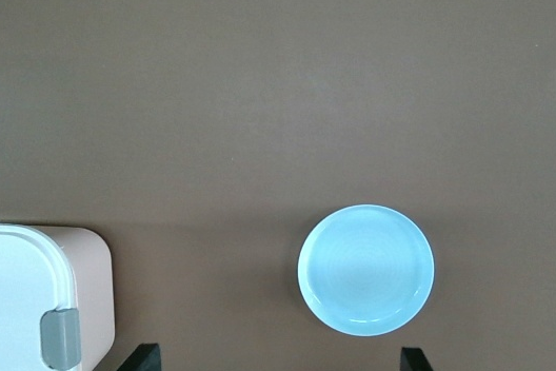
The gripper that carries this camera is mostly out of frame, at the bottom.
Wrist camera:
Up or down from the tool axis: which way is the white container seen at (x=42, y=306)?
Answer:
down
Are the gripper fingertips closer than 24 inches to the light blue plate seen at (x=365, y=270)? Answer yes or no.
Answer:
yes
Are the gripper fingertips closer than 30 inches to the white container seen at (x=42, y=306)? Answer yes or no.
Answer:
yes
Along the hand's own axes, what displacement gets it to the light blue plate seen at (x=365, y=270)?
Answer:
right: 3.6 inches; down: 2.9 inches; forward: 15.6 inches
